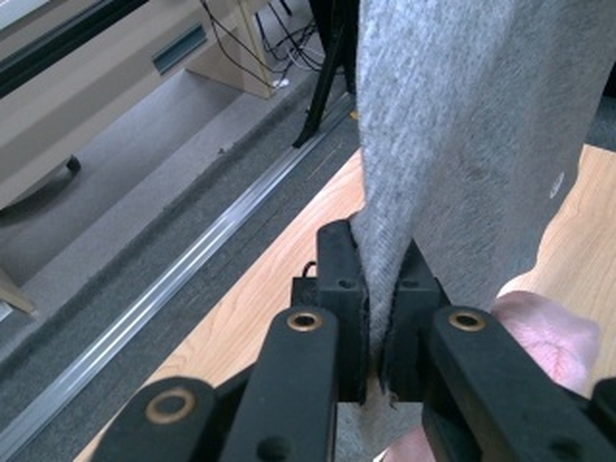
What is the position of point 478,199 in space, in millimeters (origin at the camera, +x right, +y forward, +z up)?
(67, 161, 12)

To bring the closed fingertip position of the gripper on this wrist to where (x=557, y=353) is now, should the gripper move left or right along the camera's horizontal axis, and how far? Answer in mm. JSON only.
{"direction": "right", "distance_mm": 108}

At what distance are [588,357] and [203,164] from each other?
145.5 cm

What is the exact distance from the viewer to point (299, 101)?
1.626m

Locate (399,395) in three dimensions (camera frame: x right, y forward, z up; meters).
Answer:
(0.019, 0.085, -0.034)

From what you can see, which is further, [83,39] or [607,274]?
[83,39]

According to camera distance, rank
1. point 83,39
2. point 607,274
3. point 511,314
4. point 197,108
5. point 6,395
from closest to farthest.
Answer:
point 511,314, point 607,274, point 83,39, point 6,395, point 197,108

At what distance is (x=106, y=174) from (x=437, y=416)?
1761 mm

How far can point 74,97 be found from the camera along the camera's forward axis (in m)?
1.153

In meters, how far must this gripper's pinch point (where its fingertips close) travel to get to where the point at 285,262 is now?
0.401

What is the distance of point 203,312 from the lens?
1.191 m

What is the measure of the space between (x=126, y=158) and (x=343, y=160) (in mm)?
871

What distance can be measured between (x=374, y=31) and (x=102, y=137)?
1.943 metres

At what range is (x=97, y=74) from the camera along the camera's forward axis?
46.23 inches

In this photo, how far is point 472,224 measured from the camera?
168 mm

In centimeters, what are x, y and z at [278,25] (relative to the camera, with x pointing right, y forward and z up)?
(-14.1, 197.7, 97.6)

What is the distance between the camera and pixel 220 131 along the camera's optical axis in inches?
63.72

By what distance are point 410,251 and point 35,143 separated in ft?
4.286

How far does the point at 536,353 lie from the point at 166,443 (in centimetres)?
19.6

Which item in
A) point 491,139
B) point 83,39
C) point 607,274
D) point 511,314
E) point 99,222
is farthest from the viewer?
point 99,222

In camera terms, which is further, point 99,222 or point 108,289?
point 99,222

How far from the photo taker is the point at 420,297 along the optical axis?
80 mm

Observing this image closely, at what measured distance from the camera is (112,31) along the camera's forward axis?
1.153m

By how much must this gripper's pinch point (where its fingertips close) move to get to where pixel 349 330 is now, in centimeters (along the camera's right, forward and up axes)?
(-0.4, -3.1, -1.3)

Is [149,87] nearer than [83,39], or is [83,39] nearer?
[83,39]

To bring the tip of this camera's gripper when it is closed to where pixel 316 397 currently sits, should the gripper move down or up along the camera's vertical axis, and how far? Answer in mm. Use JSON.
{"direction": "down", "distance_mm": 16}

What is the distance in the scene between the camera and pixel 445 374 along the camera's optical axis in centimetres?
6.7
